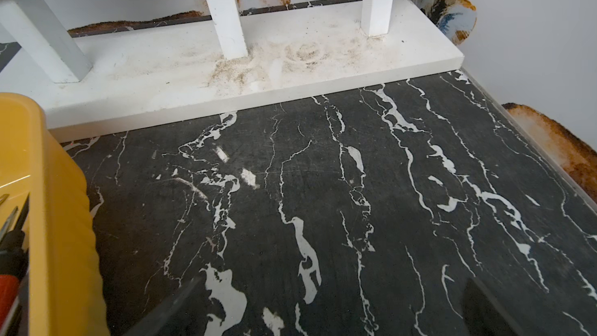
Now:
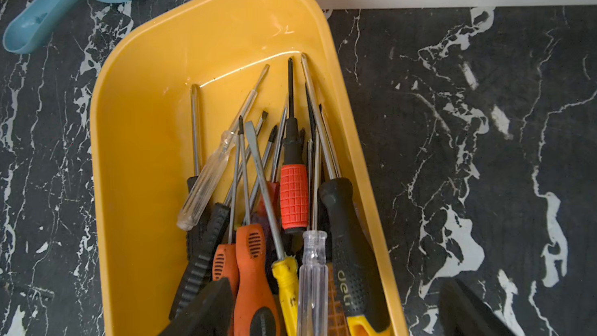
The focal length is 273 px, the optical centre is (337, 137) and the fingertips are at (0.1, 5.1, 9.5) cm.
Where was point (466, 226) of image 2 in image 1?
[226, 278]
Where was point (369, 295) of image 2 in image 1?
out of view
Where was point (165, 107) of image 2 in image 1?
out of view
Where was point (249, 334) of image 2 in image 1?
out of view
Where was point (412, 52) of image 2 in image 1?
[173, 149]
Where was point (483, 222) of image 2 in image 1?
[243, 266]
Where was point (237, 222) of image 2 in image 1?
out of view
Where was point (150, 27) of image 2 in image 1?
out of view
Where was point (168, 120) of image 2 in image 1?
out of view
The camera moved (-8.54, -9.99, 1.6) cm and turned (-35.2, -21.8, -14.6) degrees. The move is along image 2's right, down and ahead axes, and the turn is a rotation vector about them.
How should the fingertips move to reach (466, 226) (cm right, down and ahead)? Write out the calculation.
Match in image 1: (226, 278)
Lens distortion: small
Corrected for the turn = (226, 278) rotated by (35.2, 21.8, 14.6) degrees = (335, 81)
Parallax in y = 81 − 226 = -145 px
Pixels from centre = 81 − 137 = -56 px
Depth = (focal length × move down − pixels from centre × move ahead) ÷ parallax = (273 × (-9.99) − (-56) × 1.6) ÷ (-145) = (-2727.27 − (-89.6)) ÷ (-145) = -2637.67 ÷ (-145) = 18.2 cm
Right of the camera ≈ 8.6 cm
Down from the camera ≈ 5.5 cm
From the fingertips = (right, down, depth) − fingertips = (8.6, 5.5, 18.2) − (0.1, 5.1, 9.5) = (8.5, 0.4, 8.7) cm
Between the fingers? no
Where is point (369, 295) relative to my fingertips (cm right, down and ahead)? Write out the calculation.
Match in image 1: out of view, so can't triangulate
Depth by eye ≈ 14.4 cm
Right of the camera ≈ 1.7 cm
Down from the camera ≈ 7.7 cm
From the fingertips = (right, down, depth) − fingertips = (1.7, 7.7, 14.4) − (0.1, 5.1, 9.5) = (1.6, 2.6, 4.9) cm
Between the fingers? no
